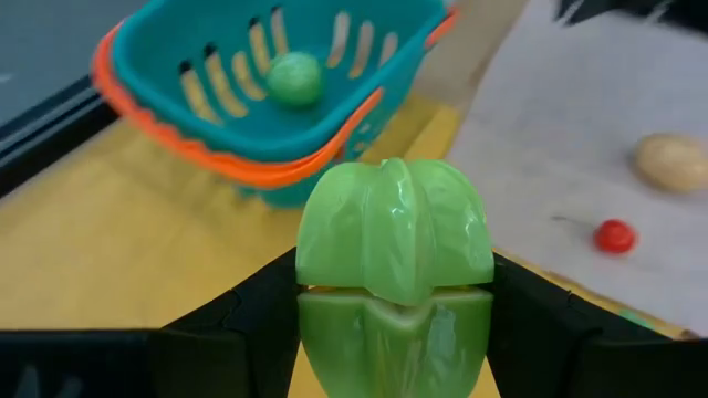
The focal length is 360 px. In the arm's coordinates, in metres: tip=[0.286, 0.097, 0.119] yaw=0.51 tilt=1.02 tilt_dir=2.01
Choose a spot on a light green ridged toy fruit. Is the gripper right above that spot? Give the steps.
Light green ridged toy fruit: pixel (394, 249)
Going straight down, the gripper lands at: (390, 264)
Error right in the image ≈ -0.004 m
Error up in the image ≈ -0.010 m, ignoring height (the point only appears above the landing spot because of the viewpoint)
Image right, in the arm's axes = (cos(yaw), sin(yaw)) = (cos(0.51), sin(0.51)) = (0.873, 0.488)
Image up, in the arm's axes = (-sin(yaw), cos(yaw)) = (-0.488, 0.873)
Move = error right · image right + error up · image up = -0.004 · (0.873, 0.488) + (-0.010) · (-0.488, 0.873) = (0.001, -0.011) m
New position = tip + move = (0.286, 0.097) + (0.001, -0.011) = (0.287, 0.086) m
Length of the move = √(0.001² + (-0.011)²) = 0.011 m
Lined up (within 0.02 m)? 0.011 < 0.02, so yes
